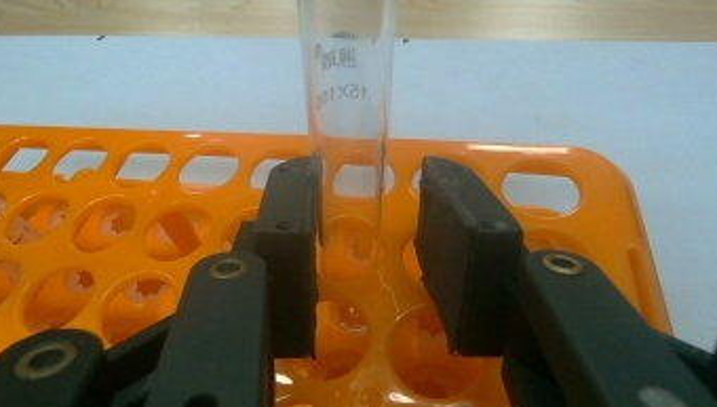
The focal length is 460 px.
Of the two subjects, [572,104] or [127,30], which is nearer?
[572,104]

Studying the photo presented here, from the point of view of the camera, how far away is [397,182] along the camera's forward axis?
4.49 inches

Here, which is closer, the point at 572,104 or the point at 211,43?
the point at 572,104

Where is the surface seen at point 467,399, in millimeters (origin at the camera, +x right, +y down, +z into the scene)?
(19, 35, 83)

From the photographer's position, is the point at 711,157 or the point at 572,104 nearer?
the point at 711,157

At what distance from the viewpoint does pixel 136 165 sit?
0.464ft

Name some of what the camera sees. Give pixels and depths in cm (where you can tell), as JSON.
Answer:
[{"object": "upright clear glass tube", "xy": [346, 76]}, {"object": "rack", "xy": [614, 211], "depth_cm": 10.7}]

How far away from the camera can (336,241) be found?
95 mm

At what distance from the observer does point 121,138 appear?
144 millimetres

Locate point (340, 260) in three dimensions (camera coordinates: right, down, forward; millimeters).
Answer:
(-4, 12, 98)

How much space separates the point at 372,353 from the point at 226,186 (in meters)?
0.065

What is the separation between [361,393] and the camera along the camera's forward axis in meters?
0.081

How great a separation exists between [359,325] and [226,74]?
0.640ft

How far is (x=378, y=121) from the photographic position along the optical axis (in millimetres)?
81

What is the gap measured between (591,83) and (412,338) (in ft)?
0.572

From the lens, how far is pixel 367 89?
0.077 metres

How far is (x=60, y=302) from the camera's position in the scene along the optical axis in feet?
0.357
